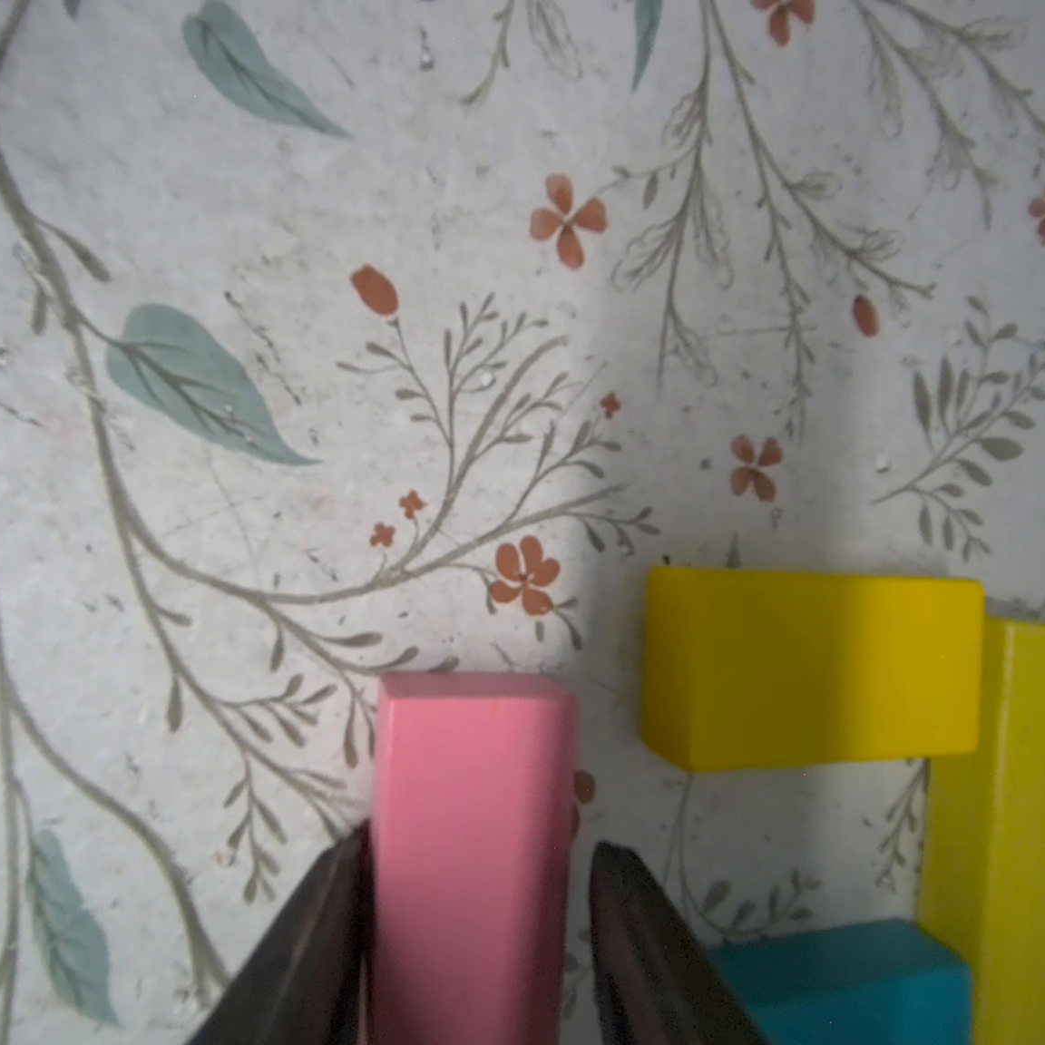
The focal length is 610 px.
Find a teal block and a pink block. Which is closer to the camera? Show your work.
Teal block: at (854, 998), depth ≈ 10.6 cm
Pink block: at (468, 754), depth ≈ 8.3 cm
Compare the depths: 8.3 < 10.6
Closer to the camera: pink block
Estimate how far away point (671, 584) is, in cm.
10.2
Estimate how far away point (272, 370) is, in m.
0.094
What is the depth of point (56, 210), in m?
0.087
